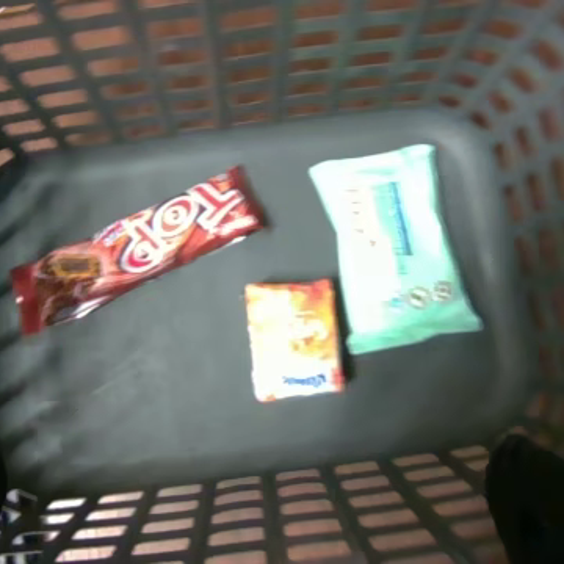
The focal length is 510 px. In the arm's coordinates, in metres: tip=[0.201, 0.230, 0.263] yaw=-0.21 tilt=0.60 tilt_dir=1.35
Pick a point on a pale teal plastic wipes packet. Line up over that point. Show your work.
Pale teal plastic wipes packet: at (403, 290)
Spot straight below the gripper: (237, 387)
Error right in the picture ~ 0.105 m
Error up in the picture ~ 0.062 m
Picture right, in the arm's axes = (cos(yaw), sin(yaw)) = (cos(-0.21), sin(-0.21)) = (0.978, -0.208)
Picture up, in the arm's axes = (-sin(yaw), cos(yaw)) = (0.208, 0.978)
Move = error right * picture right + error up * picture up = 0.105 * (0.978, -0.208) + 0.062 * (0.208, 0.978) = (0.116, 0.039) m
Target = tip + move = (0.201, 0.230) + (0.116, 0.039) = (0.317, 0.269) m
Distance to move = sqrt(0.116**2 + 0.039**2) = 0.122 m
Lined up to begin with (within 0.02 m)? 0.122 >= 0.02, so no
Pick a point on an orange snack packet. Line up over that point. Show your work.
Orange snack packet: at (292, 307)
Spot straight below the gripper: (237, 387)
Error right in the picture ~ 0.033 m
Error up in the picture ~ 0.050 m
Picture right, in the arm's axes = (cos(yaw), sin(yaw)) = (cos(-0.21), sin(-0.21)) = (0.978, -0.208)
Picture up, in the arm's axes = (-sin(yaw), cos(yaw)) = (0.208, 0.978)
Move = error right * picture right + error up * picture up = 0.033 * (0.978, -0.208) + 0.050 * (0.208, 0.978) = (0.043, 0.042) m
Target = tip + move = (0.201, 0.230) + (0.043, 0.042) = (0.244, 0.272) m
Distance to move = sqrt(0.043**2 + 0.042**2) = 0.060 m
Lined up to begin with (within 0.02 m)? 0.060 >= 0.02, so no
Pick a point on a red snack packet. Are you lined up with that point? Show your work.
Red snack packet: at (204, 220)
Spot straight below the gripper: (237, 387)
Error right in the picture ~ -0.022 m
Error up in the picture ~ 0.108 m
Picture right, in the arm's axes = (cos(yaw), sin(yaw)) = (cos(-0.21), sin(-0.21)) = (0.978, -0.208)
Picture up, in the arm's axes = (-sin(yaw), cos(yaw)) = (0.208, 0.978)
Move = error right * picture right + error up * picture up = -0.022 * (0.978, -0.208) + 0.108 * (0.208, 0.978) = (0.001, 0.110) m
Target = tip + move = (0.201, 0.230) + (0.001, 0.110) = (0.202, 0.340) m
Distance to move = sqrt(0.001**2 + 0.110**2) = 0.110 m
Lined up (within 0.02 m)? 0.110 >= 0.02, so no
